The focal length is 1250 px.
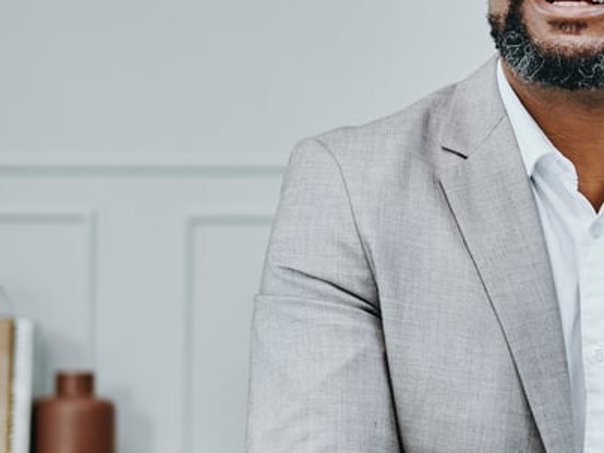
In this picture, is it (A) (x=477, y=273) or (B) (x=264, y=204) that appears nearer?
(A) (x=477, y=273)

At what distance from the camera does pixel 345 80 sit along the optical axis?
2.69 metres

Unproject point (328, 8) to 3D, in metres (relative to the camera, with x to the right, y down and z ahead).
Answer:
(0.06, -0.47, 2.70)

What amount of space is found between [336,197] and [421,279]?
143mm

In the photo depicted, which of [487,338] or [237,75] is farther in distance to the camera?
[237,75]

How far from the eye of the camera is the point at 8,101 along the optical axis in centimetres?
267

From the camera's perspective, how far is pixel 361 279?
1409 mm

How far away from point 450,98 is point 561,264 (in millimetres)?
271

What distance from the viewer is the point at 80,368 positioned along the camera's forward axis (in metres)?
2.63

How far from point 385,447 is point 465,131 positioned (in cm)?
44

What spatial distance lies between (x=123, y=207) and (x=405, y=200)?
129cm

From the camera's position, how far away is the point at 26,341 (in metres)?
2.43

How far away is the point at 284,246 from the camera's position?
1438 millimetres

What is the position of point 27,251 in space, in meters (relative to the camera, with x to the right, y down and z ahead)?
(-0.57, 0.05, 2.65)

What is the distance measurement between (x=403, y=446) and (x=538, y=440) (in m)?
0.15

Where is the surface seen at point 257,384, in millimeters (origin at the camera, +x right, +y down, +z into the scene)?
(-46, 165, 1316)

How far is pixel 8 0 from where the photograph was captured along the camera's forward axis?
2.68m

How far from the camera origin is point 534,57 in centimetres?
156

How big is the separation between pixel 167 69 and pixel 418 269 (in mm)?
1387

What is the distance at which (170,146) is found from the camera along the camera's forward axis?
8.76 feet
